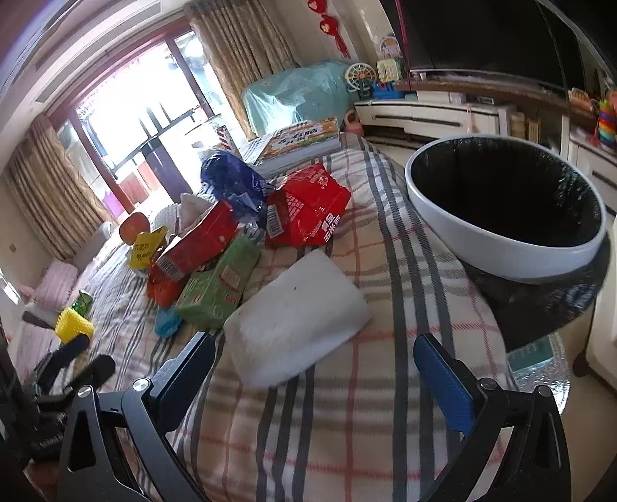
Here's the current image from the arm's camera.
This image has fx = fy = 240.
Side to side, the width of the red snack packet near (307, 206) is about 73 mm.
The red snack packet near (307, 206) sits 186 mm from the camera.
